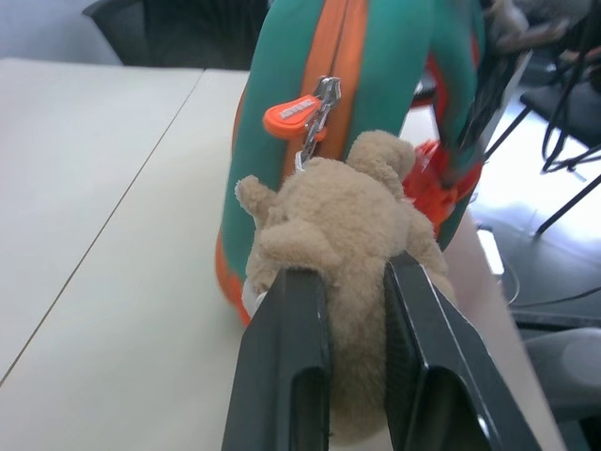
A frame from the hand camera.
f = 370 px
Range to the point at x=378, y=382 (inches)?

Somewhere near 2.8 inches.

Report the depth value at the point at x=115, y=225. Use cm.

It's 37.5 centimeters away.

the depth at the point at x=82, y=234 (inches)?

Looks like 14.4 inches.

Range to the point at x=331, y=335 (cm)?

Roughly 7.2 centimeters.

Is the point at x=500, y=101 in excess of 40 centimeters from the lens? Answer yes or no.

No.

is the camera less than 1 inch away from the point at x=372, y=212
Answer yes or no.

No.

